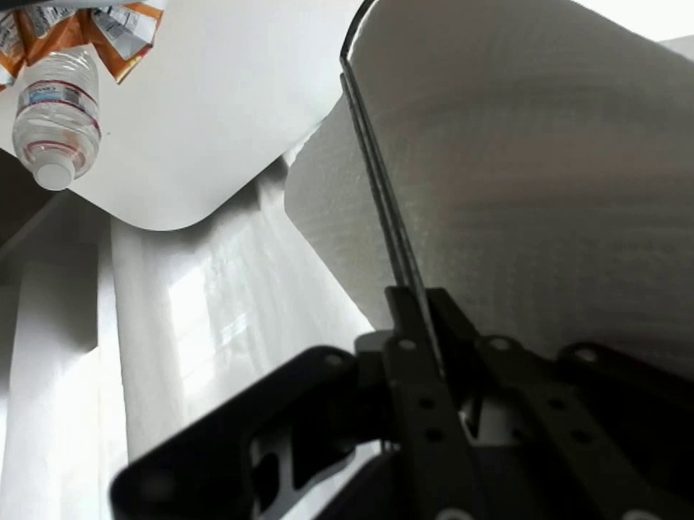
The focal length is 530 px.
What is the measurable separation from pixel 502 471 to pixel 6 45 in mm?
560

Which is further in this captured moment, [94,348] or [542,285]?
[94,348]

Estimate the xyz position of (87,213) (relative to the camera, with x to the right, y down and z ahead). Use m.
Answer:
(-0.482, -0.087, 0.966)

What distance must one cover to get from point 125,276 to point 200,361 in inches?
6.28

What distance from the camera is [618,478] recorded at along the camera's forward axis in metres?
0.08

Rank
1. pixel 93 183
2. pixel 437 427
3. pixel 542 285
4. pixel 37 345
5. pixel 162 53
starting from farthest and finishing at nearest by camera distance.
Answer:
pixel 37 345 → pixel 93 183 → pixel 162 53 → pixel 542 285 → pixel 437 427

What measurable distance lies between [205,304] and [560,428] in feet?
2.06

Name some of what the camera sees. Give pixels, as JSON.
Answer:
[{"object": "thin dark metal rod", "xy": [381, 180]}]

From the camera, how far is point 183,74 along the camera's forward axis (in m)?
0.57

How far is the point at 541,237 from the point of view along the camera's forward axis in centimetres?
15.1

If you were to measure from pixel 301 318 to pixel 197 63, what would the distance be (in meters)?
0.30

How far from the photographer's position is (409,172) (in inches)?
7.51

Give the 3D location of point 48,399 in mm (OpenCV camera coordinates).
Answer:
(-434, 203, 753)

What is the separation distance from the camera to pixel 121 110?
57.2 centimetres

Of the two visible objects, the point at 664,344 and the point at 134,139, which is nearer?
the point at 664,344

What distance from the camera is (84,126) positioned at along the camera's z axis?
0.42 metres

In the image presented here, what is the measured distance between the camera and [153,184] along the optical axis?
653 millimetres

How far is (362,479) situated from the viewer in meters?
0.09
